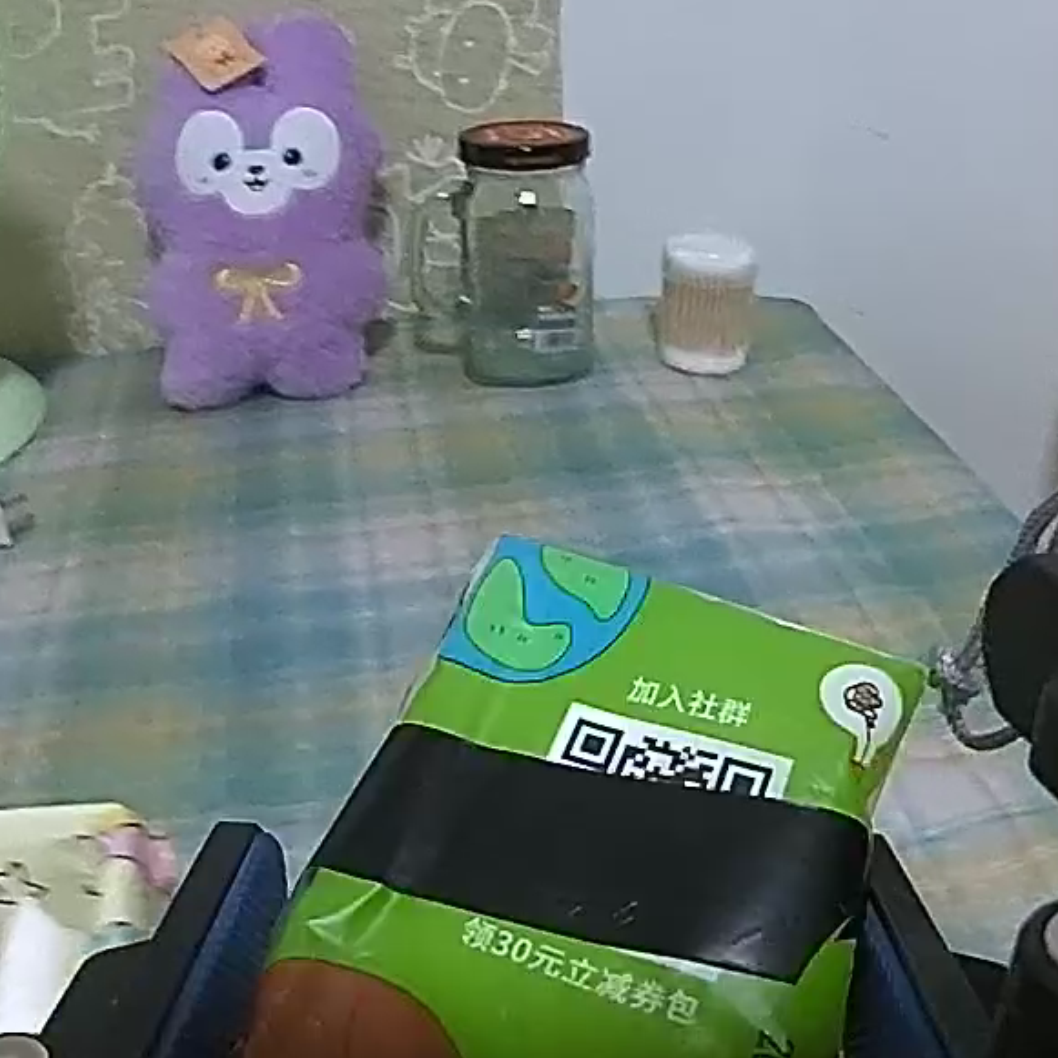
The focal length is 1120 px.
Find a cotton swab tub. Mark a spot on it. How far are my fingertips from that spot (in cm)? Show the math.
Where the fingertips would meet: pixel (537, 849), depth ≈ 13.1 cm
Cotton swab tub: pixel (705, 303), depth ≈ 62.9 cm
Forward = object depth − fingertip depth = 62.9 − 13.1 = 49.8 cm
Right of the fingertips ≈ 9.6 cm
Down from the fingertips ≈ -18.1 cm
Straight-line distance = √(forward² + right² + down²) = √(49.8² + 9.6² + (-18.1)²) = 53.8 cm
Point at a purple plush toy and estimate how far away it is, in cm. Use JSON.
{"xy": [266, 213], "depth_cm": 57.5}
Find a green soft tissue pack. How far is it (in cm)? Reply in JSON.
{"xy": [601, 924], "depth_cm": 9.9}
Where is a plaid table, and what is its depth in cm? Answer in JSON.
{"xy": [237, 598], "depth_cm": 46.7}
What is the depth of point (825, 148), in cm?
71.5
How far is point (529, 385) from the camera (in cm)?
63.7
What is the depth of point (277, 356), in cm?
60.5
